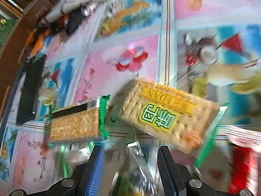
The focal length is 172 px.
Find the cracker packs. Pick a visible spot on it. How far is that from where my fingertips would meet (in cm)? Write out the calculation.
Where the fingertips would meet: pixel (130, 152), depth ≈ 12.9 cm
Cracker packs: pixel (168, 119), depth ≈ 14.5 cm
Ahead = object depth - fingertip depth = 14.5 - 12.9 = 1.6 cm
Right of the fingertips ≈ 3.2 cm
Down from the fingertips ≈ -2.4 cm
Distance = √(ahead² + right² + down²) = √(1.6² + 3.2² + (-2.4)²) = 4.3 cm
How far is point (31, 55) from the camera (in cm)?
38.8
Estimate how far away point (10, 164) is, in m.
0.29
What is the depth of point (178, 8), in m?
0.22
